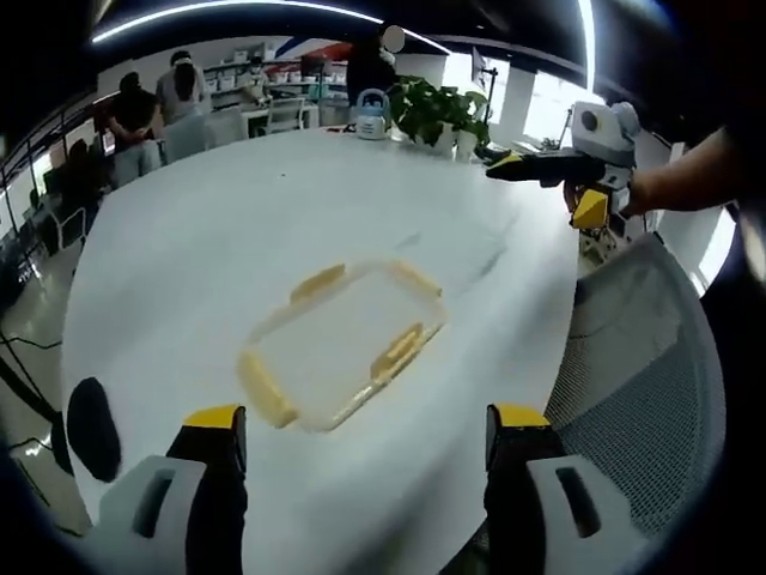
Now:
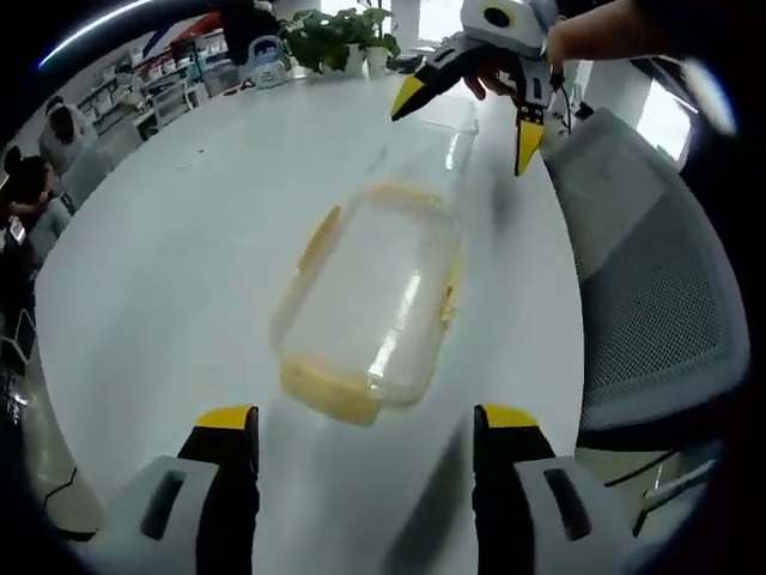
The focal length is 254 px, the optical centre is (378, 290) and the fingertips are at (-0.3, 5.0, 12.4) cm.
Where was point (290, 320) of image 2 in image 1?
[268, 330]
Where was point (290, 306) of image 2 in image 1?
[274, 321]
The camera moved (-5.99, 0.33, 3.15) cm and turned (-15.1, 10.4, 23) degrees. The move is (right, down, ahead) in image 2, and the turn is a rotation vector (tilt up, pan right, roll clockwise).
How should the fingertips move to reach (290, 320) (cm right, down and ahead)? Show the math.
Match in image 1: (268, 330)
Lens distortion: small
Without the rotation = (268, 330) rotated by (15.1, -10.4, -23) degrees = (227, 317)
Disparity in x = 227 − 290 = -63 px
Pixels from centre = 227 − 378 = -151 px
Depth = (focal length × move right − pixels from centre × move ahead) / disparity = (254 × (-5.99) − (-151) × 3.15) / (-63) = (-1521.46 − (-475.65)) / (-63) = -1045.81 / (-63) = 16.6 cm
Right of the camera ≈ -6.0 cm
Down from the camera ≈ 2.0 cm
From the fingertips = (right, down, depth) − fingertips = (-6.0, 2.0, 16.6) − (-0.3, 5.0, 12.4) = (-5.7, -3.0, 4.2) cm
Between the fingers? no
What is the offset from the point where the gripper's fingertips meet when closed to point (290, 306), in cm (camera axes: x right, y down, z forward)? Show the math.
Match in image 1: (274, 321)
Lens distortion: small
Without the rotation = (274, 321) rotated by (15.1, -10.4, -23) degrees = (228, 306)
Disparity in x = 228 − 290 = -62 px
Pixels from centre = 228 − 378 = -150 px
Depth = (focal length × move right − pixels from centre × move ahead) / disparity = (254 × (-5.99) − (-150) × 3.15) / (-62) = (-1521.46 − (-472.5)) / (-62) = -1048.96 / (-62) = 16.9 cm
Right of the camera ≈ -6.1 cm
Down from the camera ≈ 1.1 cm
From the fingertips = (right, down, depth) − fingertips = (-6.1, 1.1, 16.9) − (-0.3, 5.0, 12.4) = (-5.8, -3.9, 4.5) cm
Between the fingers? no
